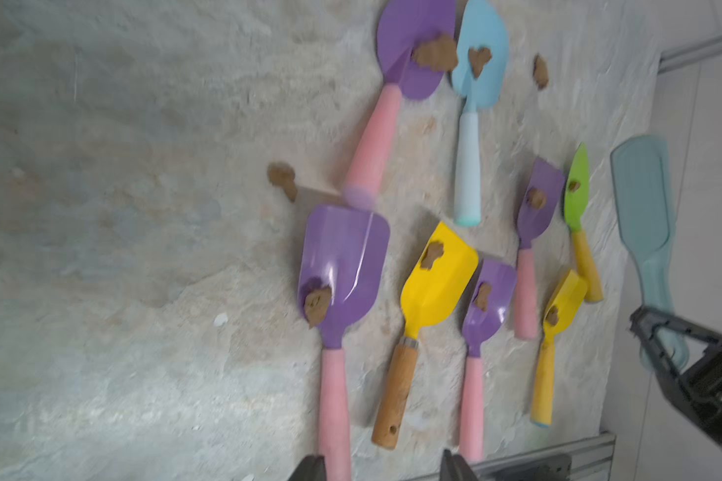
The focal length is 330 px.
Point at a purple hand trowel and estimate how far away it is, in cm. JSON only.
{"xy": [548, 180], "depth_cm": 39.6}
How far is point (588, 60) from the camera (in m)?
0.46
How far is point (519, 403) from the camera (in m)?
0.43
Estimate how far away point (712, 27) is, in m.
0.60
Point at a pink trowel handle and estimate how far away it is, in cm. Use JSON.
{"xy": [370, 159], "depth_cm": 24.4}
